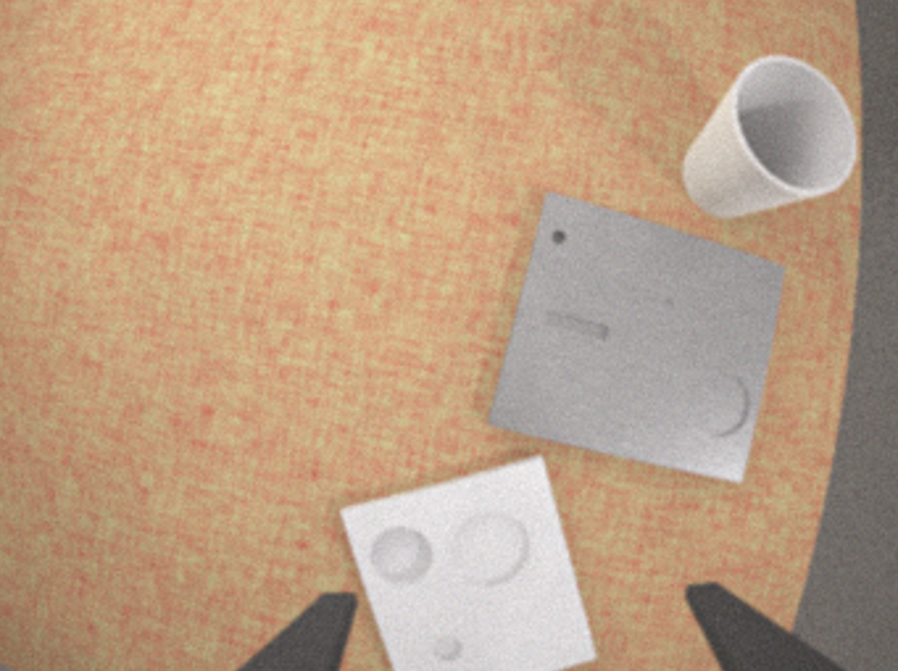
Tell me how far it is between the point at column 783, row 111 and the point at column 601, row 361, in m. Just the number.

0.22

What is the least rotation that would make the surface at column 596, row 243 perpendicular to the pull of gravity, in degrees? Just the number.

0

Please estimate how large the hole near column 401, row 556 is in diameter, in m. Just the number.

0.04

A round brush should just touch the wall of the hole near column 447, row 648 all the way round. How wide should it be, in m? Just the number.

0.02

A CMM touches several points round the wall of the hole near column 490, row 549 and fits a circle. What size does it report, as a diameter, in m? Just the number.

0.05

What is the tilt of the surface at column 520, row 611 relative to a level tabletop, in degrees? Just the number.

0

